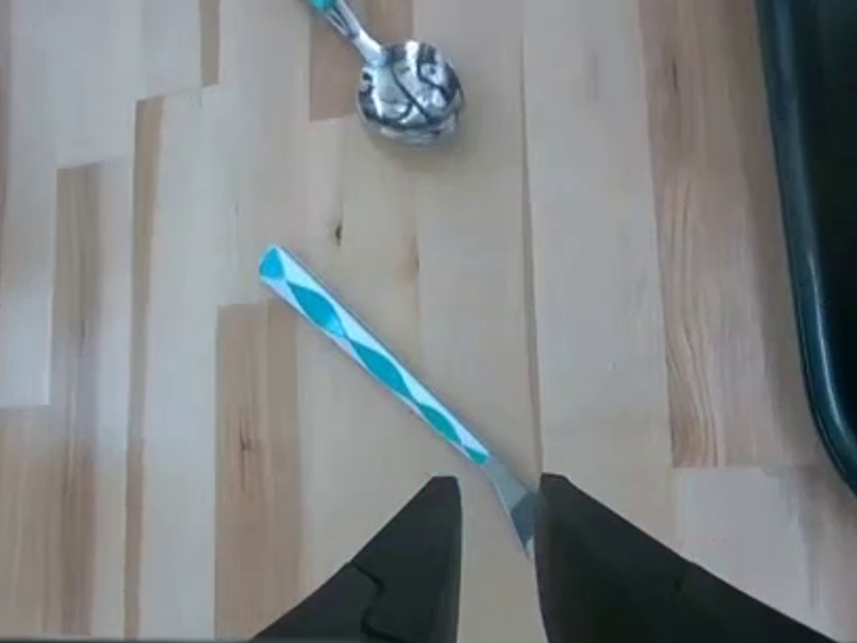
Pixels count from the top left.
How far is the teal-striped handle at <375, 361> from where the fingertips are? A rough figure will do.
approx. 0.15 meters
